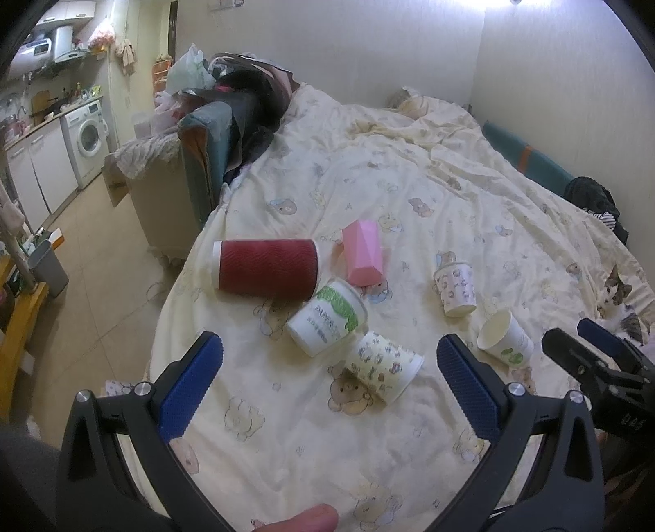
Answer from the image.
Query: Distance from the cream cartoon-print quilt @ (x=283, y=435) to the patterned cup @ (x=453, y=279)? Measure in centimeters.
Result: 31.5 centimeters.
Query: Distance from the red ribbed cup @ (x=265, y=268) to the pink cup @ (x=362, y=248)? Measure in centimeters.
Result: 15.8 centimeters.
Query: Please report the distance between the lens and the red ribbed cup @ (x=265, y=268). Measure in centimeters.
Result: 28.9 centimeters.
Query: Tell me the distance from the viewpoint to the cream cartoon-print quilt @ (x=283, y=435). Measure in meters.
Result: 0.214 meters.
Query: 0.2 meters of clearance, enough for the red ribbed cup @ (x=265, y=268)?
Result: Yep.
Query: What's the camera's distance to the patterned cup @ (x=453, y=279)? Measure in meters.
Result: 0.352 meters.
